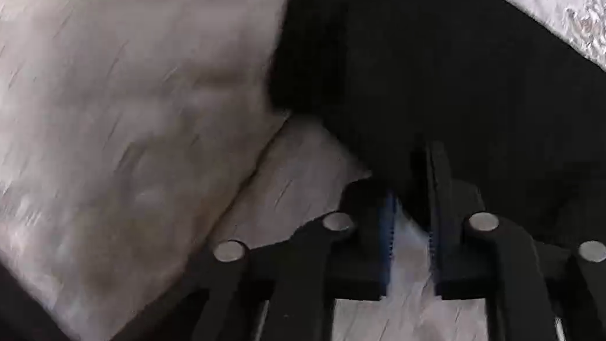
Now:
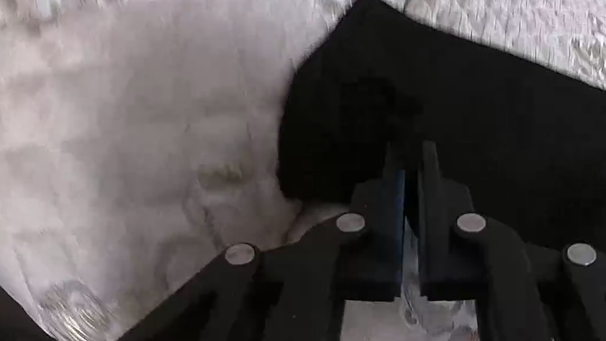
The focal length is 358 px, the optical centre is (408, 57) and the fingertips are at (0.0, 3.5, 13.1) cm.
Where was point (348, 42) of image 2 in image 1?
out of view
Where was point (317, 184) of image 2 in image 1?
[307, 101]
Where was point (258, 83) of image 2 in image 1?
out of view
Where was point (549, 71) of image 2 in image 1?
[545, 31]
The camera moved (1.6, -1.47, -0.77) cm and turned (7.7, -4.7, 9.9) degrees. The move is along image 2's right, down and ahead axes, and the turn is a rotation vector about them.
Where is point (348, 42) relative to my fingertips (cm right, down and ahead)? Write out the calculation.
In image 1: out of view, so can't triangulate
Estimated depth: about 19.2 cm
Right of the camera = (x - centre x) * depth / focal length = (348 - 408) * 19.2 / 358 = -3.2 cm
Down from the camera = (y - centre y) * depth / focal length = (42 - 57) * 19.2 / 358 = -0.8 cm
Offset = (right, down, depth) - fingertips = (-3.2, -0.8, 19.2) - (0.0, 3.5, 13.1) = (-3.2, -4.3, 6.1) cm
Would closing now pinch that exact spot? no
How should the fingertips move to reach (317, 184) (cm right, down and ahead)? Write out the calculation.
In image 1: (307, 101)
Lens distortion: too large to triangulate
Estimated depth: about 13.9 cm
Right of the camera: about -3.8 cm
Down from the camera: about 5.3 cm
Offset = (right, down, depth) - fingertips = (-3.8, 5.3, 13.9) - (0.0, 3.5, 13.1) = (-3.8, 1.8, 0.8) cm
Would closing now pinch that exact spot? no
